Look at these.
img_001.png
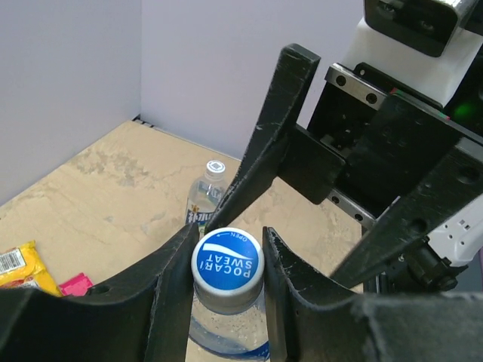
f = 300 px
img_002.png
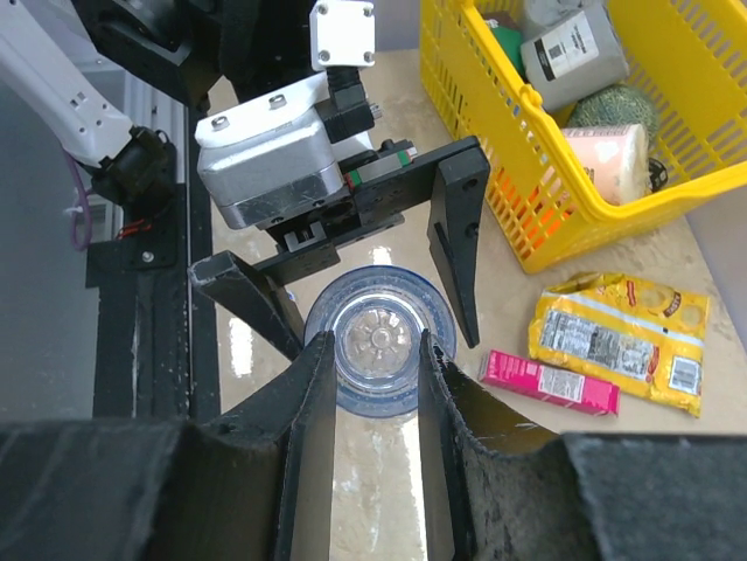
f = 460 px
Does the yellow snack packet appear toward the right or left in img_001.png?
Left
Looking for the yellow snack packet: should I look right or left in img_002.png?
Right
